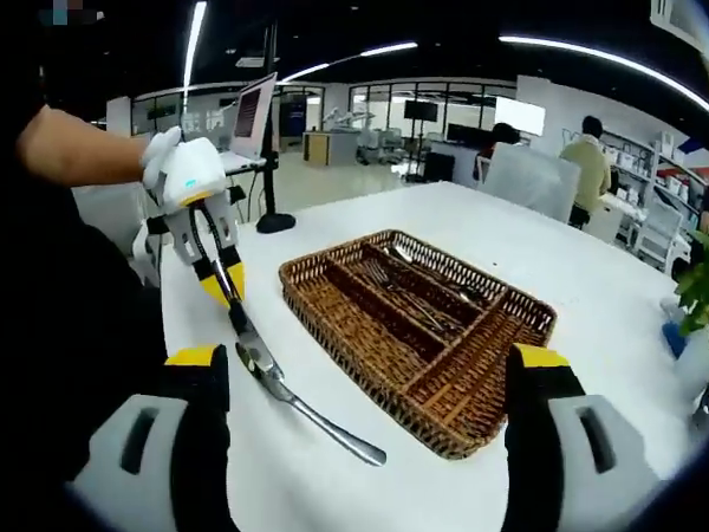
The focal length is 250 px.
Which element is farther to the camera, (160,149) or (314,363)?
(314,363)

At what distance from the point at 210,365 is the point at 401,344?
0.850 ft

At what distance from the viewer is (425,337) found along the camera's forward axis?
0.275m

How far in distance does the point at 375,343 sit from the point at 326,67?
21.718ft

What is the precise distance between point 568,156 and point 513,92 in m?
3.956

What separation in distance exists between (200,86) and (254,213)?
185.62 inches

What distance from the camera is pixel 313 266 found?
1.336ft

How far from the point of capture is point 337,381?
0.875 feet

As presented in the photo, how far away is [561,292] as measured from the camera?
0.387 metres

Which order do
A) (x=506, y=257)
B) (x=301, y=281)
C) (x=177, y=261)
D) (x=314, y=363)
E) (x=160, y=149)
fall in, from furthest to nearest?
(x=506, y=257)
(x=177, y=261)
(x=301, y=281)
(x=314, y=363)
(x=160, y=149)

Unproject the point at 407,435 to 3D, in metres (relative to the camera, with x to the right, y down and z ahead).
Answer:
(0.051, 0.174, 0.208)

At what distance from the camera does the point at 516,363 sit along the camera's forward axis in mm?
83

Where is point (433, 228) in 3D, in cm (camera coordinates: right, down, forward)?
(20.7, -9.7, 63.3)

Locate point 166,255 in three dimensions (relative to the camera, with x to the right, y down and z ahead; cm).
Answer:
(-44.4, -1.1, 46.8)

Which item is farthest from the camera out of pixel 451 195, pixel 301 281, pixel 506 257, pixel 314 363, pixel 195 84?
pixel 195 84

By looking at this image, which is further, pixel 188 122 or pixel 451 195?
pixel 188 122

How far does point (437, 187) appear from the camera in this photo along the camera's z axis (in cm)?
102.6

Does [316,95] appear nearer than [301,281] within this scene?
No

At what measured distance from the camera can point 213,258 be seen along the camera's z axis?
1.541 feet

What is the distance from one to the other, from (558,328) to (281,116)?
22.310 ft

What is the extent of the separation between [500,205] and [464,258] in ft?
1.842

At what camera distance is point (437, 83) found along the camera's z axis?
4513 mm

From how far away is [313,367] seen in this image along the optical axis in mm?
282
